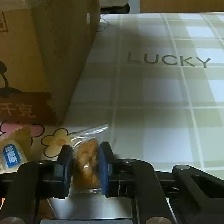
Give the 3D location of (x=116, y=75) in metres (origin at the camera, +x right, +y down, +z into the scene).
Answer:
(0.004, -0.035, 0.244)

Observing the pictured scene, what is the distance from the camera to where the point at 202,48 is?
0.909 ft

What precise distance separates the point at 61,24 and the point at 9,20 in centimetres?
5.0

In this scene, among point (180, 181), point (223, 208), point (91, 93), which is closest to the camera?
point (223, 208)

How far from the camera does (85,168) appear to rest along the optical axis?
5.02 inches

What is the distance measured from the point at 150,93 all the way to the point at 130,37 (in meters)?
0.109

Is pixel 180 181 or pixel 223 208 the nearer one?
pixel 223 208

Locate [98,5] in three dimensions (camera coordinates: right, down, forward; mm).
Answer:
(-16, -140, 307)

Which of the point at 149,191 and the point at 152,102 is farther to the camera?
the point at 152,102

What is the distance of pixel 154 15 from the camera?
0.353 m

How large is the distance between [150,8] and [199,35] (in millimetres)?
258

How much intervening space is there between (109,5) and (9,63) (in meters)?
0.618

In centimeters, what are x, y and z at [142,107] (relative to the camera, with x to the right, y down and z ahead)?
(2.6, -0.3, 21.0)

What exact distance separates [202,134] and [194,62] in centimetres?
10.3

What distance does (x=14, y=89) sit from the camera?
172 mm

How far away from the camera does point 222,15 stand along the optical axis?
1.167ft

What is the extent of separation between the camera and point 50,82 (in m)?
0.168

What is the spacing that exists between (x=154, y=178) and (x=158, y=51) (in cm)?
21.2

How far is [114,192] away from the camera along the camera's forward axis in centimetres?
9.7

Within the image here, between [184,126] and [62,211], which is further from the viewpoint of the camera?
[184,126]

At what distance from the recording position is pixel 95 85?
0.235m

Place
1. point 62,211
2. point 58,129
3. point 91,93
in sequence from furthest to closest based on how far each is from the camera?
point 91,93
point 58,129
point 62,211

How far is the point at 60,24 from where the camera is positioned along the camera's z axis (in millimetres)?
173
